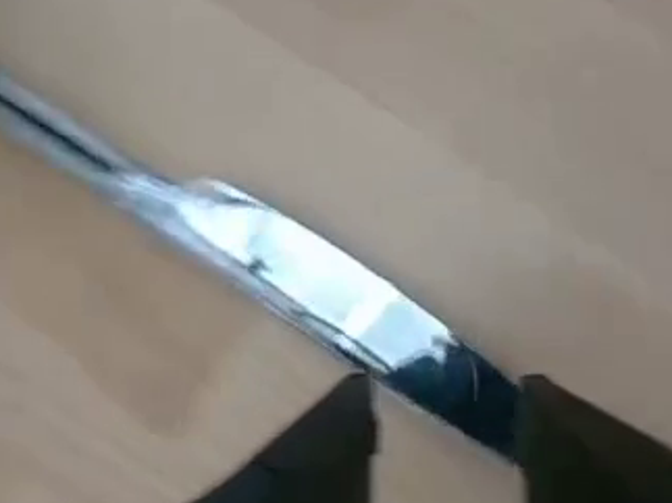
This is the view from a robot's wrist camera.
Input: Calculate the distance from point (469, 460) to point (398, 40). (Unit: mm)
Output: 96
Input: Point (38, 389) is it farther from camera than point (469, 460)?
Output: Yes
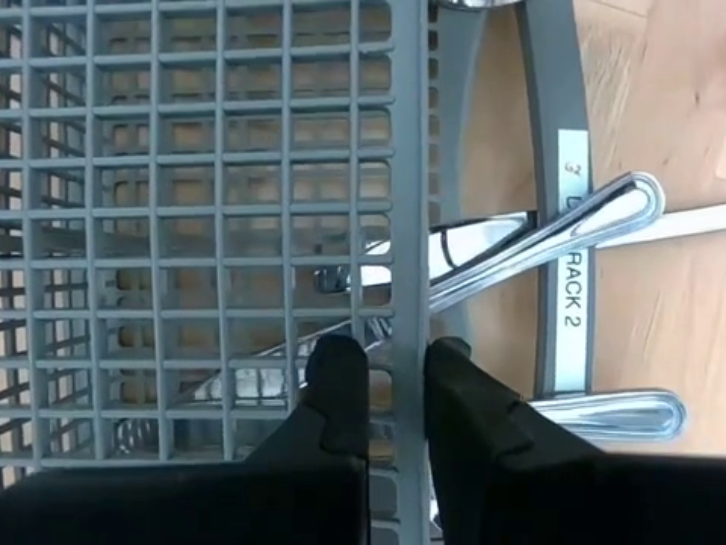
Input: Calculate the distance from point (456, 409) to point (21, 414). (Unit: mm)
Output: 110
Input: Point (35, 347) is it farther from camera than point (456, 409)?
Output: Yes
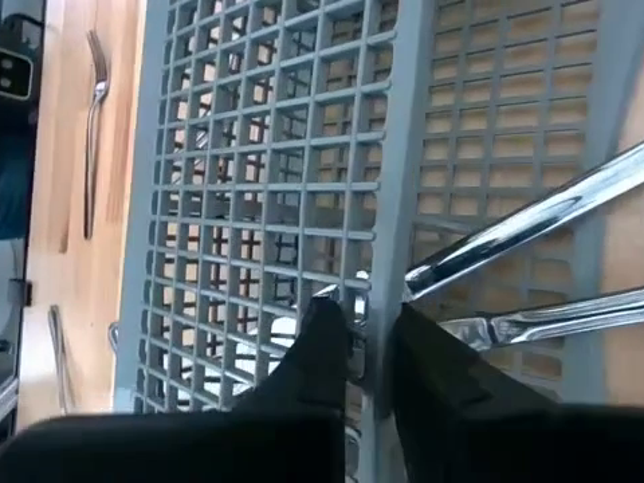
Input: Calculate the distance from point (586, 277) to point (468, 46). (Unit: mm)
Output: 96
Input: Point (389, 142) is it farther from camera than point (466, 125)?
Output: No
